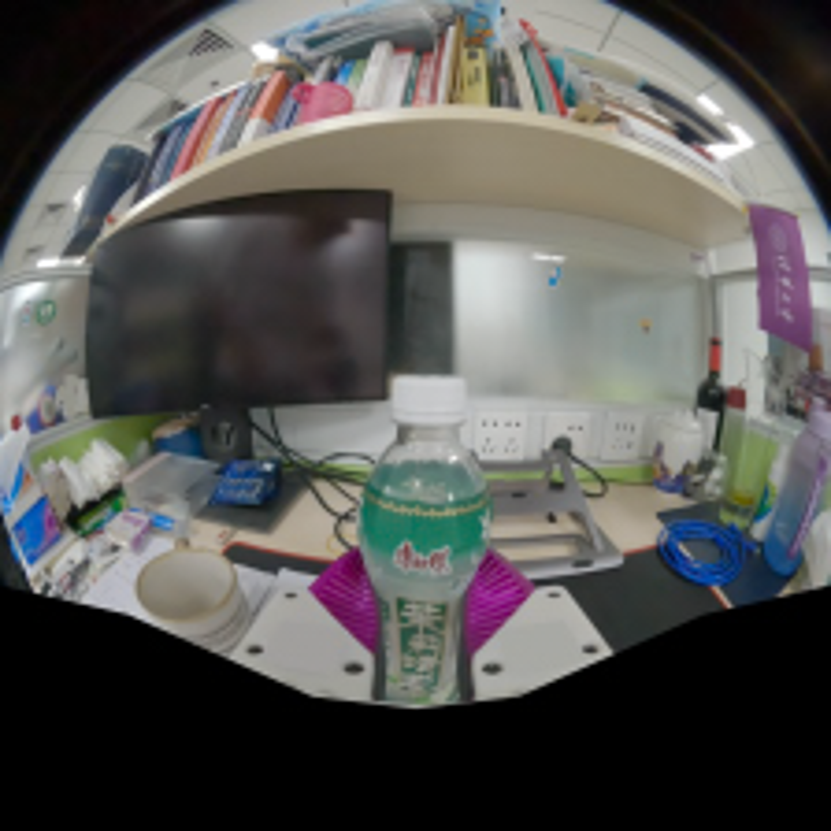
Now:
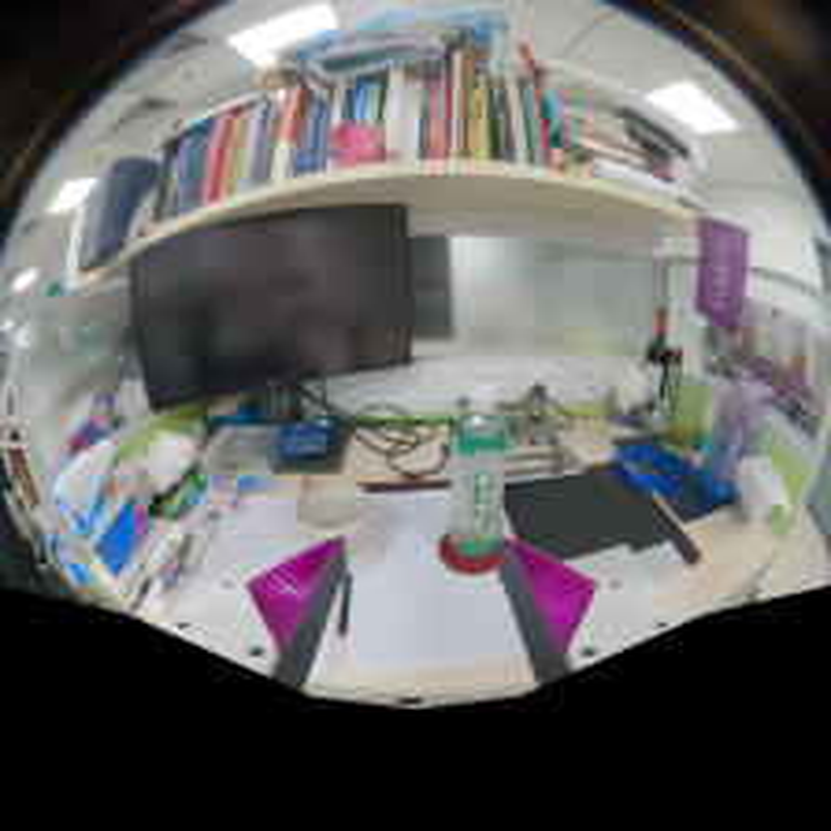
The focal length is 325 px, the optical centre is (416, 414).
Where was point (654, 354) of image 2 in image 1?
[707, 397]
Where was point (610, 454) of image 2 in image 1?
[657, 534]
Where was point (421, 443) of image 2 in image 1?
hidden
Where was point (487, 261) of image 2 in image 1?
[499, 275]
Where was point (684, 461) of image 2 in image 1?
[745, 535]
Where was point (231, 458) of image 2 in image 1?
[151, 488]
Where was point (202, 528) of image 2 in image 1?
[99, 557]
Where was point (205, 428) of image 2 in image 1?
[149, 449]
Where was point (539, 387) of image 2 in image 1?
[563, 441]
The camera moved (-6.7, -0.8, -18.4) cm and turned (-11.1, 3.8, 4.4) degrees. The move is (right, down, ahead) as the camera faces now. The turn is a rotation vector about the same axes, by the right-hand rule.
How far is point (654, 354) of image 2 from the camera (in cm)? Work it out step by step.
In image 1: (707, 397)
Lens distortion: too large to triangulate
Depth by eye ≈ 61.3 cm
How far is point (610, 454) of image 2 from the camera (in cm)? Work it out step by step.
In image 1: (657, 534)
Lens distortion: too large to triangulate
Depth by eye ≈ 56.7 cm
